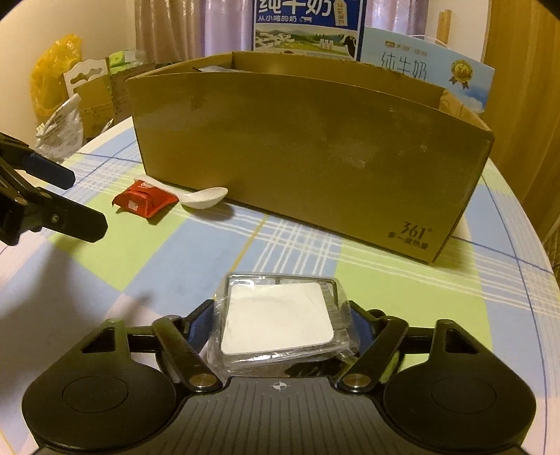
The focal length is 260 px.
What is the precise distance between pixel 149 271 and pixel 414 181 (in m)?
0.214

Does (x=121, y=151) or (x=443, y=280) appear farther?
(x=121, y=151)

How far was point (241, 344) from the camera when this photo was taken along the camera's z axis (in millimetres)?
106

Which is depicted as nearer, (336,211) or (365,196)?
(365,196)

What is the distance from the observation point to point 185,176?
0.265 metres

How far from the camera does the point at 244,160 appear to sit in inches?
8.58

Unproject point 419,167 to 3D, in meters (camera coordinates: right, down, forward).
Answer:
(0.098, -0.052, 0.158)

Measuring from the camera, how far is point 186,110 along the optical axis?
0.204 metres

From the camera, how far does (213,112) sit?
7.70 inches

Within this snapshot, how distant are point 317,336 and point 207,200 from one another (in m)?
0.167

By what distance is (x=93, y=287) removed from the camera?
17.6 centimetres

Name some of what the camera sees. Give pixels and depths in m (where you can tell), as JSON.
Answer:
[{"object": "clear-wrapped white square packet", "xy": [276, 321]}, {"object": "yellow bag", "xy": [52, 73]}, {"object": "cardboard box", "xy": [315, 150], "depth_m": 0.186}]

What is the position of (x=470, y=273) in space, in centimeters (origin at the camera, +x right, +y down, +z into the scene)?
(18.5, 3.1, 20.3)

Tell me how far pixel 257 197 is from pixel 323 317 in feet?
0.499

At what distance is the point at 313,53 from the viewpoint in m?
0.417

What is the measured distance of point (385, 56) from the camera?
14.64 inches

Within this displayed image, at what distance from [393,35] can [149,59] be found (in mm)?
1820
